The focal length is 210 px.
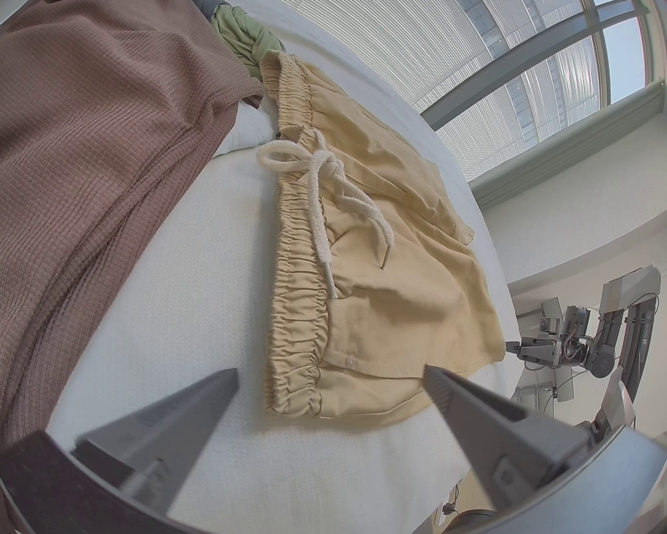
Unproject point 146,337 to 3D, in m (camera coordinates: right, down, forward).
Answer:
(-0.080, 0.031, 0.069)

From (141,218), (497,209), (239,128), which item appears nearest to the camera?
(141,218)

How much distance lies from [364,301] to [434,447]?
18.8cm

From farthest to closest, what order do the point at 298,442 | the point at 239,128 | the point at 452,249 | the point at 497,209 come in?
1. the point at 497,209
2. the point at 452,249
3. the point at 239,128
4. the point at 298,442

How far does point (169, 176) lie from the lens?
8.4 cm

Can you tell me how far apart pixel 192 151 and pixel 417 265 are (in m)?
0.203

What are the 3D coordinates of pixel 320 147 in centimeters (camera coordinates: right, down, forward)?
(-0.9, -8.4, 13.6)

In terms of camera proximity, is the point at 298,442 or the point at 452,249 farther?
the point at 452,249

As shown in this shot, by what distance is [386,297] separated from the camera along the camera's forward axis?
0.145 metres

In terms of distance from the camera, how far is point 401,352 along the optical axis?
0.497 ft

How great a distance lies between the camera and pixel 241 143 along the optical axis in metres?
0.130

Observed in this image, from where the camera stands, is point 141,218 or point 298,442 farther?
point 298,442

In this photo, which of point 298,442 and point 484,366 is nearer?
point 298,442

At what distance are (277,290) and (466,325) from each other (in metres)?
0.293

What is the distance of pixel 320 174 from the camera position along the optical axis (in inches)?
5.45

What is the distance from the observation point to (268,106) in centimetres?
17.5

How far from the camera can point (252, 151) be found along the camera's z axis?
0.144 meters

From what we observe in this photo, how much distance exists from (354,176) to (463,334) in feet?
0.828

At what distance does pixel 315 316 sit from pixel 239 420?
65mm

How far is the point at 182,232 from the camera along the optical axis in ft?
0.309

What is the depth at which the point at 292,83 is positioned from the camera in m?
0.152

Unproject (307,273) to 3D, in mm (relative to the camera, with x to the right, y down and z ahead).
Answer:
(-13, 3, 109)

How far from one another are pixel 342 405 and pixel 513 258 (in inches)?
84.50
